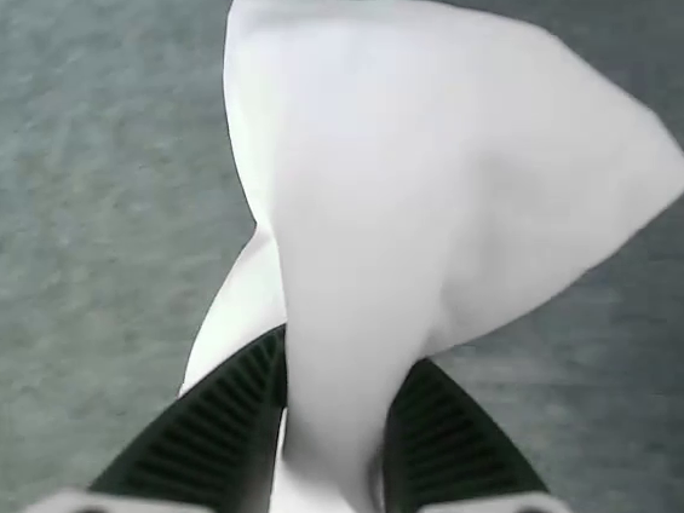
Q: Under 20 inches from the camera, the spot at (540, 318)? Write 1 for yes and 0 for no.
A: 1
Q: Roughly how far is the spot at (75, 467) from the spot at (644, 266) in the actual scene in inches?
A: 10.2 inches.
Q: how far apart the spot at (127, 35) and the spot at (133, 480)
I need it in inches.
A: 7.4 inches.
Q: Would you say the spot at (127, 35) lies more than 5 inches from where the camera is? Write 1 for yes and 0 for no.
A: 1
Q: How far does the spot at (540, 318) sit from the spot at (507, 358) in inches?
A: 0.8 inches.
Q: Check if the spot at (133, 480) is closer to camera than the spot at (75, 467). Write 1 for yes and 0 for no.
A: 1
Q: What's the camera's distance to the spot at (644, 266) in inches?
A: 7.7 inches.
Q: For this image, determine the depth of the spot at (499, 467). I need it in inches.
A: 3.4 inches.
